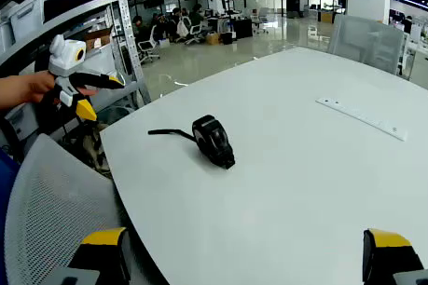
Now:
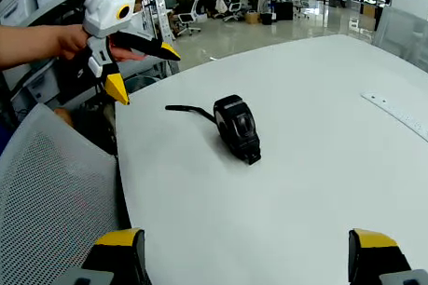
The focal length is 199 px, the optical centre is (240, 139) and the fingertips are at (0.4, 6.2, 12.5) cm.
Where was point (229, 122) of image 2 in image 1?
[207, 137]
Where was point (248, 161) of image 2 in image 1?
[225, 166]
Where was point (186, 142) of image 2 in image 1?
[170, 160]
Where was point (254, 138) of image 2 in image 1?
[227, 147]
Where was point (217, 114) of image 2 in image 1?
[196, 131]
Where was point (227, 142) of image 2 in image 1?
[207, 154]
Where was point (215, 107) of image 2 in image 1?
[194, 126]
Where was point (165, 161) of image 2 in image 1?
[156, 177]
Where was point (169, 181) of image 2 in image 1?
[162, 192]
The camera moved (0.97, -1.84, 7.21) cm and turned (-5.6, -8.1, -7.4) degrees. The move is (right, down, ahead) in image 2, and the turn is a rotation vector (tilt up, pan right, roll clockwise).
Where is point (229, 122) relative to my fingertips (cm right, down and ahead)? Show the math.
Same point in image 1: (207, 137)
Lens distortion: small
With the camera's turn undone = (207, 137) rotated by (5.6, 8.1, 7.4) degrees = (237, 115)
Parallax in x = 237 - 229 = 8 px, too small to triangulate
Depth ≈ 29.1 cm
Right of the camera ≈ -1.5 cm
Down from the camera ≈ -2.6 cm
From the fingertips = (right, down, depth) - fingertips = (-1.5, -2.6, 29.1) - (0.4, 6.2, 12.5) = (-1.9, -8.8, 16.6) cm
Would closing now pinch that exact spot? no
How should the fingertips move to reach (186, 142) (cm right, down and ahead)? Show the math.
Same point in image 1: (170, 160)
Lens distortion: too large to triangulate
Depth ≈ 36.3 cm
Right of the camera ≈ -10.2 cm
Down from the camera ≈ 0.6 cm
From the fingertips = (right, down, depth) - fingertips = (-10.2, 0.6, 36.3) - (0.4, 6.2, 12.5) = (-10.6, -5.6, 23.8) cm
Would closing now pinch that exact spot? no
